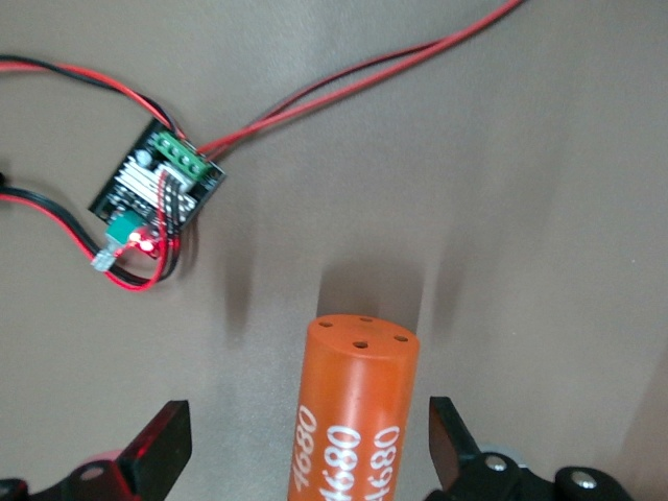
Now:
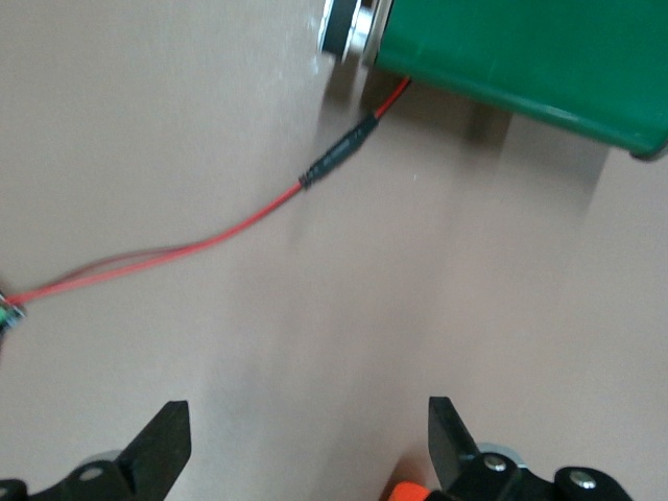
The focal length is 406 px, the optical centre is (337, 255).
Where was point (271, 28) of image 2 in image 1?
out of view
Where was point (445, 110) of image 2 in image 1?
out of view
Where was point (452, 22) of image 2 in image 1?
out of view
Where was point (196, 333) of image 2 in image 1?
[467, 175]
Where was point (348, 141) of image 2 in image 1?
out of view
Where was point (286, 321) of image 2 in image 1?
[601, 141]
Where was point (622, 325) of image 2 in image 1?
out of view
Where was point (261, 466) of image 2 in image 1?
[568, 374]
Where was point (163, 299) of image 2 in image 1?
[416, 126]
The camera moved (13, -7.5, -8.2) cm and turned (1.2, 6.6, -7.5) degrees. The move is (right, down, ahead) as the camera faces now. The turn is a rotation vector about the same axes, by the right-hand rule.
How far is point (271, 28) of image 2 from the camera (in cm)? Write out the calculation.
In image 1: out of view, so can't triangulate
Depth ≈ 23.7 cm
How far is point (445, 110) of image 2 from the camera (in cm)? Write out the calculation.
In image 1: out of view, so can't triangulate
Depth ≈ 25.3 cm
